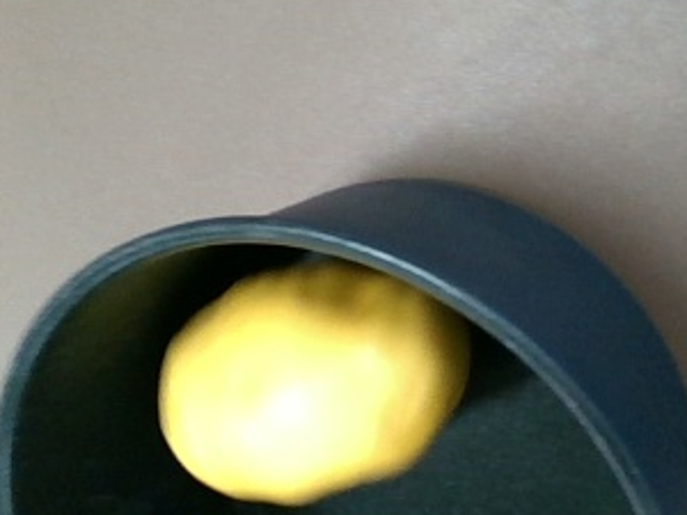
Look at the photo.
Which object lies further away from the lens, the pot near x=580, y=333 or pixel x=154, y=397?

Looks like pixel x=154, y=397.

Estimate, in the real 3D scene, the distance from the pot near x=580, y=333 to the potato near x=312, y=381.

The distance is about 65 mm.

Tell me the distance between pixel x=607, y=159 and pixel x=507, y=355.

~62 mm

Determine whether pixel x=507, y=355 or the potato near x=312, y=381 is closer to the camera.

The potato near x=312, y=381, by the look of it.

camera to pixel x=237, y=149 distance pls

It's about 280 mm away.

